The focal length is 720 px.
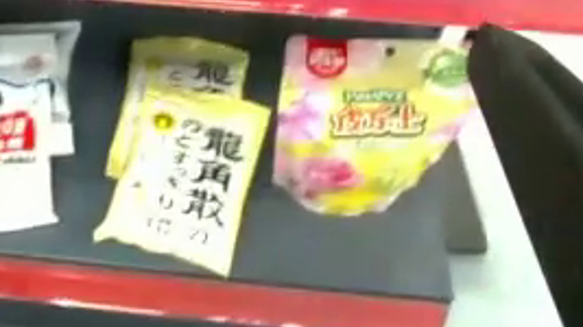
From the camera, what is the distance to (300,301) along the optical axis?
737mm

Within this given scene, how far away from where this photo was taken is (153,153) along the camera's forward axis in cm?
74.0

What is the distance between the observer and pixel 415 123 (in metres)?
0.68

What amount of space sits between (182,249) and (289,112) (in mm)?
168

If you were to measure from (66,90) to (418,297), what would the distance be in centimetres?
42.6

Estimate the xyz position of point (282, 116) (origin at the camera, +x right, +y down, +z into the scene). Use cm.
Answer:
(-1.0, -4.4, 67.8)

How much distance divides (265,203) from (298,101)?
159 mm

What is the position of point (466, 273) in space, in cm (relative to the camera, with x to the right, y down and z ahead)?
(29.9, 19.1, 141.5)

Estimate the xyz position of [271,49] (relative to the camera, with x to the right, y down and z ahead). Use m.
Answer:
(-0.024, -0.135, 0.853)

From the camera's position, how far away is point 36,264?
0.68m

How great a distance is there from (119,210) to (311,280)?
198 mm

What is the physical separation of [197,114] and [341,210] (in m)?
0.18

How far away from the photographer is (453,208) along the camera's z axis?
1439 mm

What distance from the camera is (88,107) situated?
2.570ft

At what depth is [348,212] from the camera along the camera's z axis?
78.7cm

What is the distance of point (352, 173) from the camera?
72.9 cm

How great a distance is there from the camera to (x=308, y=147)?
0.70 m

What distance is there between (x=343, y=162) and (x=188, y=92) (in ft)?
0.62
